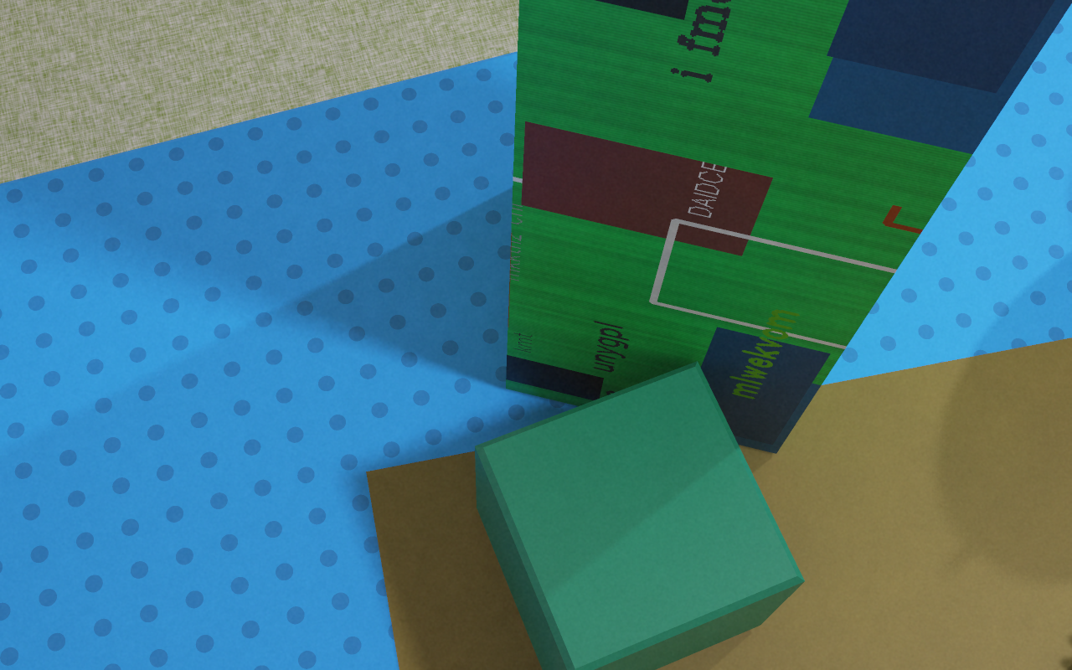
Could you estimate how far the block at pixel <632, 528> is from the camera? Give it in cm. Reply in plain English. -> About 27.8 centimeters.
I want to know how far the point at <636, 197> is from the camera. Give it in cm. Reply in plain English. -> About 23.8 centimeters.
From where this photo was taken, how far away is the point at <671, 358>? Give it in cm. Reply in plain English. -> Somewhere near 30.0 centimeters.
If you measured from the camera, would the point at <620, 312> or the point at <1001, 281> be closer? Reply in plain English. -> That would be the point at <620, 312>.
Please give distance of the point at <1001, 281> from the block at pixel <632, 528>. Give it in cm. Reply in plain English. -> 14.4 centimeters
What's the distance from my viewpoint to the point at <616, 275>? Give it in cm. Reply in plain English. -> The depth is 26.8 centimeters.
